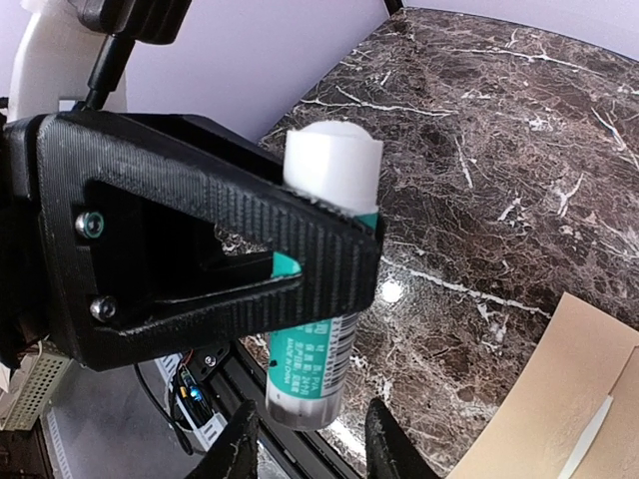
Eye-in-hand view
If the image gets a direction arrow showing which way the gripper must move to reach the kraft-brown envelope at 577,361, does it point left or right? Right.
If an outpainting tool extended the scene outward past the white cap at 331,157, away from the kraft-brown envelope at 577,361, which border would grow, left or right? Left.
Under the rule 'ignore the white cap at 331,157 unless it is the farther of it and the kraft-brown envelope at 577,361 from the lens', is the white cap at 331,157 ignored? Yes.
